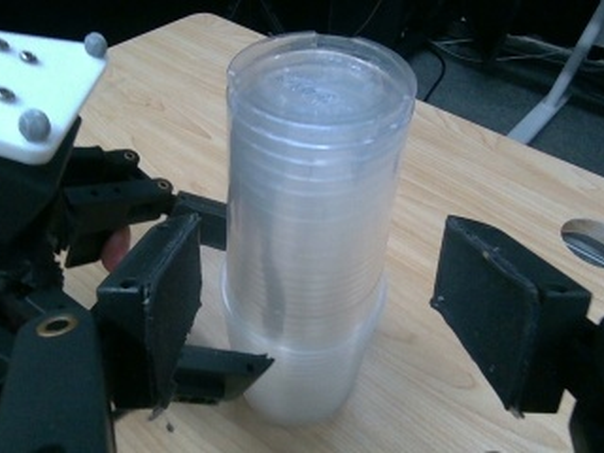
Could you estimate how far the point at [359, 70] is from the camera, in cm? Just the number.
11.9
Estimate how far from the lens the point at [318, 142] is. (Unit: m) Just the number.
0.099
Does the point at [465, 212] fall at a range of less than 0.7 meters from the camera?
yes
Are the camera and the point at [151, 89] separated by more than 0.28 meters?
yes
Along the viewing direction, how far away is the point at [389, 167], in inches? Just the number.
4.6
